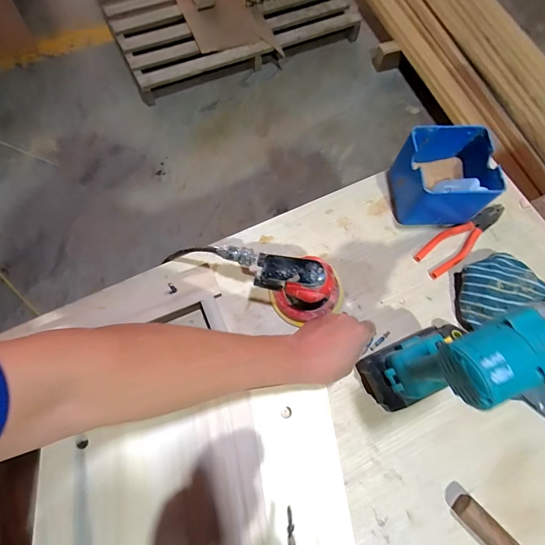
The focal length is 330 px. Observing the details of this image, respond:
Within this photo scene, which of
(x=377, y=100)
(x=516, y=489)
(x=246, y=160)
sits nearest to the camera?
(x=516, y=489)

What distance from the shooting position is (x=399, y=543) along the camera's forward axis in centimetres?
41.6

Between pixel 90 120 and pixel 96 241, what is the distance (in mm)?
569

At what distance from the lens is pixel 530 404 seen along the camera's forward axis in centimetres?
47.5

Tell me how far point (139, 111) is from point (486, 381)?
5.542 ft

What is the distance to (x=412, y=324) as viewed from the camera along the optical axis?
1.661 feet

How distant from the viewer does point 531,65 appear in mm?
1541

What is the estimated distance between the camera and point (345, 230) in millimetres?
561

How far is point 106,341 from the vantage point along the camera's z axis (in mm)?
256

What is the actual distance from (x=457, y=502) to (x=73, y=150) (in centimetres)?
171.5

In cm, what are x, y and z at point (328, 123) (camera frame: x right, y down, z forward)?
(27.7, -72.9, 159.6)

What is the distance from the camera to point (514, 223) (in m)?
0.571

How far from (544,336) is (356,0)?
227.2 cm

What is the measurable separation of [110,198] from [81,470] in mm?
1220

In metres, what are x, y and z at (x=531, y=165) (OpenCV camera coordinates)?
(1.026, -0.423, 1.286)

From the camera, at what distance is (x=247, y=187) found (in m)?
1.445

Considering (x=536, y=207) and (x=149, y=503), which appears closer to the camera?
(x=149, y=503)

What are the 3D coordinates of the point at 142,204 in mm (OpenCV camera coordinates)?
(-556, -293, 1394)

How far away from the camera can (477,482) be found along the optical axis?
43.5cm

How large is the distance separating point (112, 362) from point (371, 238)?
440 mm

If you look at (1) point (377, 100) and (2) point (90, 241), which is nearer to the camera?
(2) point (90, 241)

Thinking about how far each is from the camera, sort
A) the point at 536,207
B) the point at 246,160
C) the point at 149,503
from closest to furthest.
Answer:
the point at 149,503 < the point at 536,207 < the point at 246,160
